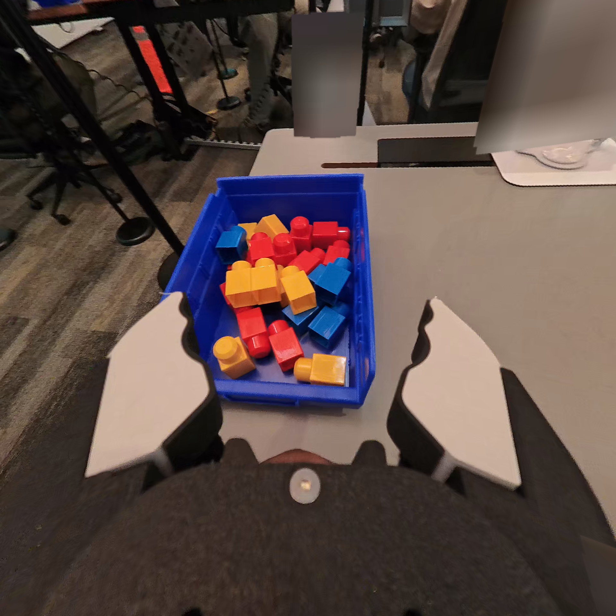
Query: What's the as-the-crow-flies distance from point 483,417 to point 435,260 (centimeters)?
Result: 37 cm.
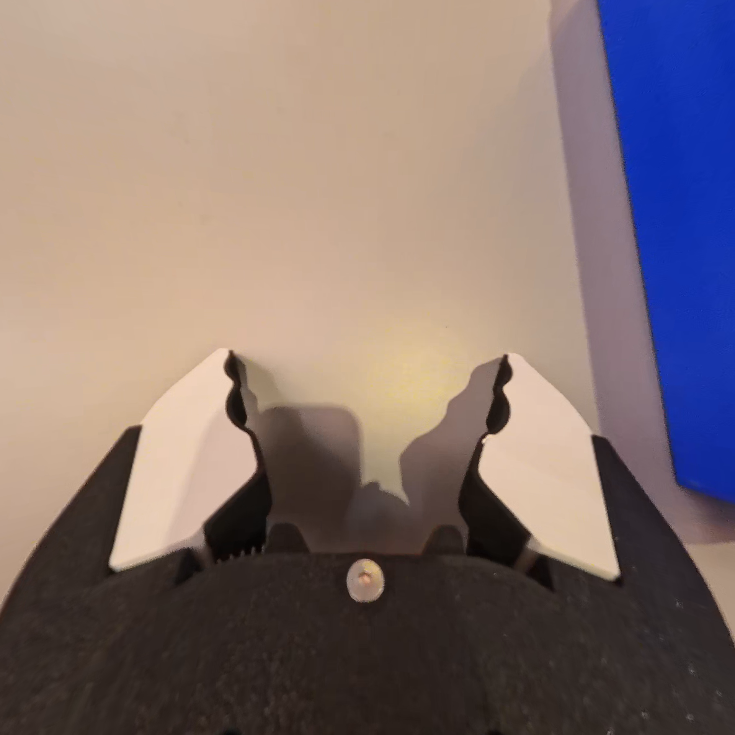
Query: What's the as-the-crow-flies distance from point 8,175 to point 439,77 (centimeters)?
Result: 22 cm.
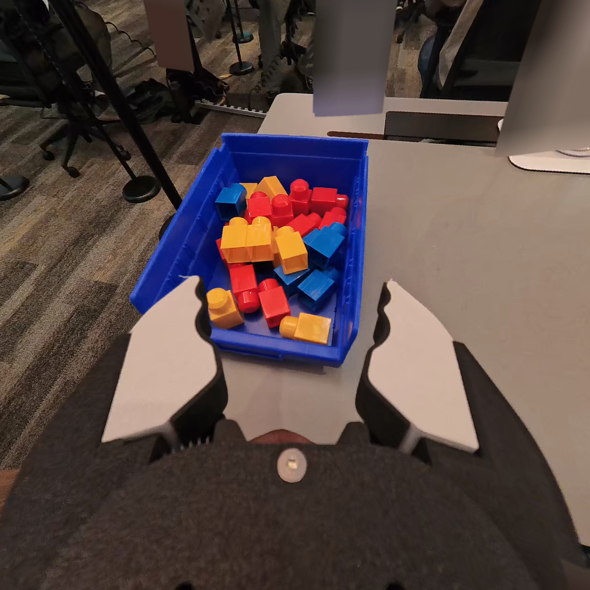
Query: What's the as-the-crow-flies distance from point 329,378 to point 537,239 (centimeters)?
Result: 37 cm.
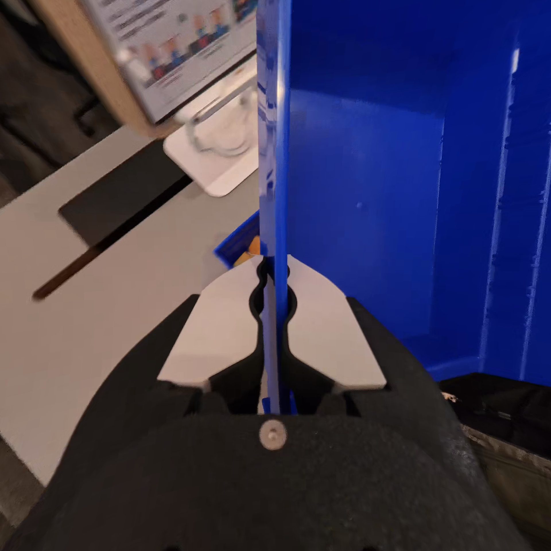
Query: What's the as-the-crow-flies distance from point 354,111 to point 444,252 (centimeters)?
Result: 16 cm.
